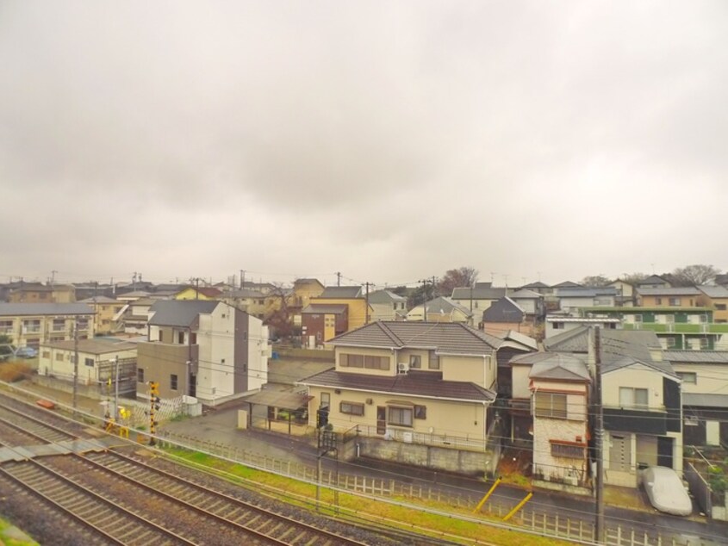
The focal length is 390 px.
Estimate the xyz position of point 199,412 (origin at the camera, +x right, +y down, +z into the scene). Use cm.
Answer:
(-1251, 1061, 2974)

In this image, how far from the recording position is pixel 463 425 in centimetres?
2186

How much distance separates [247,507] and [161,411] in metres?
16.9

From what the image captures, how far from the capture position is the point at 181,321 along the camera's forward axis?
3360cm

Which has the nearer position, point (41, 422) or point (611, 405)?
point (611, 405)

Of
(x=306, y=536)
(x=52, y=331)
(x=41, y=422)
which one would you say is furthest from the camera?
(x=52, y=331)

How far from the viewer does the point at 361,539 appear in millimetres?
13575

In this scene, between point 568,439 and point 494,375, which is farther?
point 494,375

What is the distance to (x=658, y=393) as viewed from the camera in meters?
20.3

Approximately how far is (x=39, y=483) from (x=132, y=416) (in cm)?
1131

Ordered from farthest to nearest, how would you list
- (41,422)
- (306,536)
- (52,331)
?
(52,331) → (41,422) → (306,536)

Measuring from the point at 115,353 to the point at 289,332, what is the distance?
25.9m

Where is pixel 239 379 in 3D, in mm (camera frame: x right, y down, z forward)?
(-11229, 9597, 35162)

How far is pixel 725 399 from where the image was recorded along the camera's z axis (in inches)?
952

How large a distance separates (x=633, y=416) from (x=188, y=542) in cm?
2116

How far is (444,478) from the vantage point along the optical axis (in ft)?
66.9

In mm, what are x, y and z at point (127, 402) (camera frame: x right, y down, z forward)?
(-18283, 10036, 30183)

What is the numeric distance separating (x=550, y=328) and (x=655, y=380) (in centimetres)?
2512

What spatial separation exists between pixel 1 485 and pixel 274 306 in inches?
2000

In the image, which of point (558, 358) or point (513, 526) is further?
point (558, 358)

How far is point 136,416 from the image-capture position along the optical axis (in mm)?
28092

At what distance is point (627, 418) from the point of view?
803 inches

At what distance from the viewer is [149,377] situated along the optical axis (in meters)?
33.4
